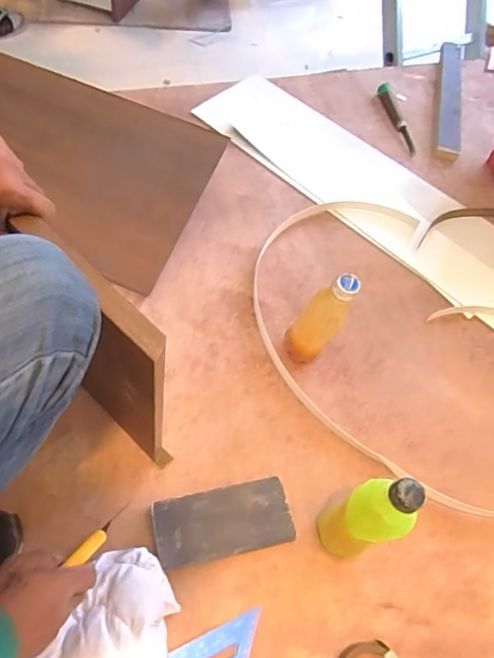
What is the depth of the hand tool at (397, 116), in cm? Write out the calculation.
Opposite edges: (380, 84), (413, 155)
Physical size across the view ≈ 16.6 cm
Size in the image = √((413 − 380)² + (155 − 84)²) = 78 px
Focal length ≈ 490 px
Distance = focal length × physical size ÷ size in the image = 490 × 16.6 ÷ 78 = 104.3 cm
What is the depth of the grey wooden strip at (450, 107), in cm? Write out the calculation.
Opposite edges: (451, 42), (447, 156)
Physical size across the view ≈ 25.2 cm
Size in the image = √((451 − 447)² + (156 − 42)²) = 114 px
Distance = focal length × physical size ÷ size in the image = 490 × 25.2 ÷ 114 = 108.3 cm
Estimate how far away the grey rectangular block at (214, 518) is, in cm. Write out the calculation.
Opposite edges: (153, 538), (289, 509)
Physical size across the view ≈ 17.8 cm
Size in the image = √((289 − 153)² + (538 − 509)²) = 139 px
Distance = focal length × physical size ÷ size in the image = 490 × 17.8 ÷ 139 = 62.7 cm
